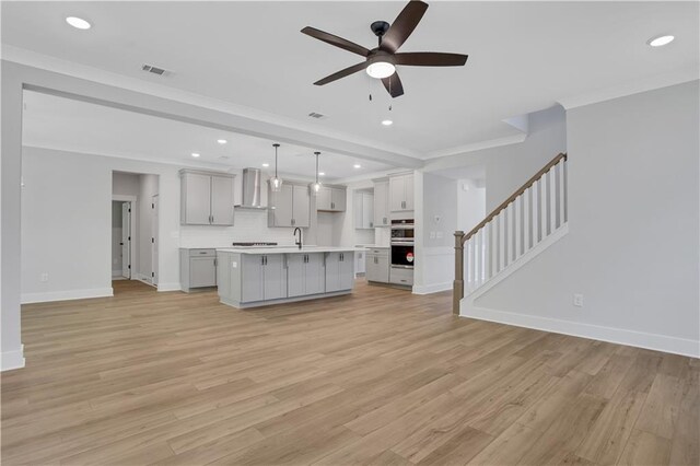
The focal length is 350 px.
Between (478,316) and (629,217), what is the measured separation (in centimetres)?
215

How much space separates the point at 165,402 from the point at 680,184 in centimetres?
498

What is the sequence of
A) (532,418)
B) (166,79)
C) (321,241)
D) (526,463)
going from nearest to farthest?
(526,463)
(532,418)
(166,79)
(321,241)

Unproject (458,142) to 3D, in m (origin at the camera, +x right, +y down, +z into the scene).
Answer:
(1.88, -1.56, 6.00)

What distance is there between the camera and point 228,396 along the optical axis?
2498 millimetres

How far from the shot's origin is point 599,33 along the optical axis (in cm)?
277

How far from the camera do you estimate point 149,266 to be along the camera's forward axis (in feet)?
27.1

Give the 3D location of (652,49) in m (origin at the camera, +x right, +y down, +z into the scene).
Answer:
(2.63, -1.59, 3.02)

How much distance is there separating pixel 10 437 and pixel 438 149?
6321 millimetres

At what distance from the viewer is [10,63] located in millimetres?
2979

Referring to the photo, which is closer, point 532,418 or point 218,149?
point 532,418

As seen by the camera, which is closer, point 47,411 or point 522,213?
point 47,411

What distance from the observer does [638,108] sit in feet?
12.1

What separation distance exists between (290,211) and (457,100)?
569 cm

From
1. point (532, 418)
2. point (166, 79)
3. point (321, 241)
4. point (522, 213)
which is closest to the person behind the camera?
point (532, 418)

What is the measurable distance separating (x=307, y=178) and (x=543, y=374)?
758 centimetres

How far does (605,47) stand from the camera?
2.98 meters

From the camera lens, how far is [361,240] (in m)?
10.0

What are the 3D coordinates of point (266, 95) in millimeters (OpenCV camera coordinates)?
(-959, -1573, 3980)

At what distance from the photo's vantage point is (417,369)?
3023mm

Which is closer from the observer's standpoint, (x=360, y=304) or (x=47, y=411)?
(x=47, y=411)

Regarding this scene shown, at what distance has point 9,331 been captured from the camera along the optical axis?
2.95m

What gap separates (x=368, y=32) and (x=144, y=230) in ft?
26.0
